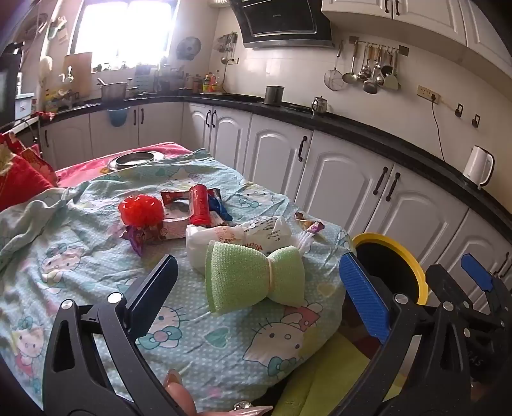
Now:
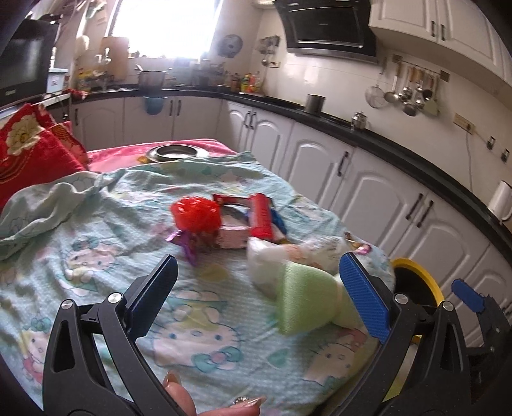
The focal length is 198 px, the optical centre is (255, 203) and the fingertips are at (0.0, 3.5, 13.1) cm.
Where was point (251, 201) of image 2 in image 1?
[191, 192]
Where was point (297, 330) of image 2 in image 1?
[226, 308]
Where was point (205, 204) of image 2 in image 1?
[145, 200]
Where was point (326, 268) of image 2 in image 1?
[265, 248]
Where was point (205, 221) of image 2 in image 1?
[146, 215]
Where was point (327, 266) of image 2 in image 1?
[266, 246]
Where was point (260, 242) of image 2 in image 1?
[194, 228]
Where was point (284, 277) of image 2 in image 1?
[210, 256]
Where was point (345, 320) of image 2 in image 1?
[283, 296]
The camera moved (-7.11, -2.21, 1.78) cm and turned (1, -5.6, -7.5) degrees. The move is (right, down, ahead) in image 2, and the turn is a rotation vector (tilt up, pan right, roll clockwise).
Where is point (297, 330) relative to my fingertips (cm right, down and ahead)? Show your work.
In image 1: (226, 308)
Lens distortion: too large to triangulate
Estimated depth ≈ 17.7 cm
Right of the camera ≈ 4.5 cm
Down from the camera ≈ 13.6 cm
From the fingertips = (right, down, depth) - fingertips = (4.5, 13.6, 17.7) - (0.0, 3.5, 13.1) = (4.5, 10.1, 4.6) cm
Is that point where the fingertips would close? no
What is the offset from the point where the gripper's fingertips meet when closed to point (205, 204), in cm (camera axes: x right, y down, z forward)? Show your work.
In image 1: (145, 200)
Lens distortion: too large to triangulate
Estimated depth ≈ 26.7 cm
Right of the camera ≈ -6.9 cm
Down from the camera ≈ 0.1 cm
From the fingertips = (right, down, depth) - fingertips = (-6.9, 0.1, 26.7) - (0.0, 3.5, 13.1) = (-6.9, -3.4, 13.6) cm
Is that point where the fingertips would close? no
